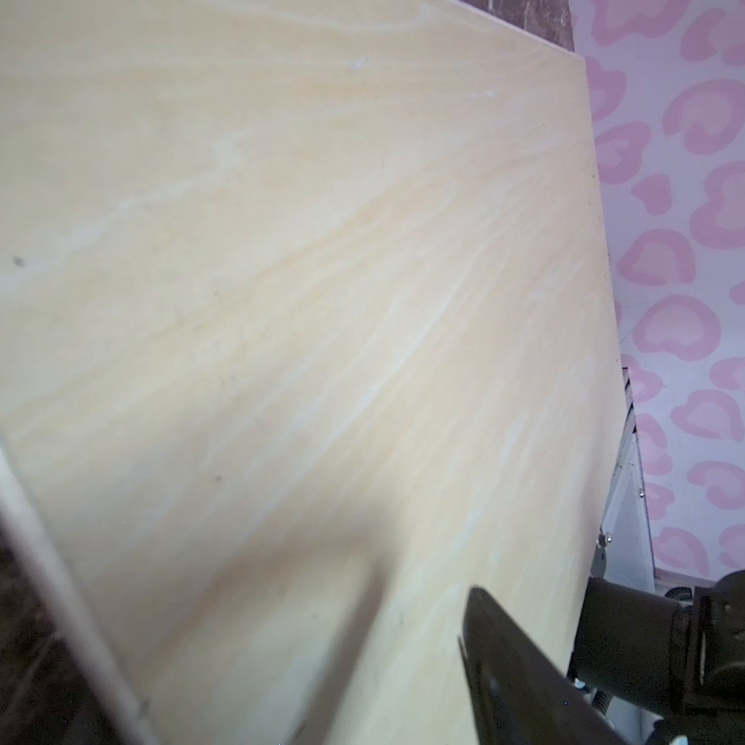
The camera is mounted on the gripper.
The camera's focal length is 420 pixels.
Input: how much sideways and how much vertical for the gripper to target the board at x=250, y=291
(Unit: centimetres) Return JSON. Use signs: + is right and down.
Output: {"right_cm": -1.2, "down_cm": -6.6}
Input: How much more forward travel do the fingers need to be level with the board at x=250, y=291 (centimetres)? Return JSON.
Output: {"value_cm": 1.2}
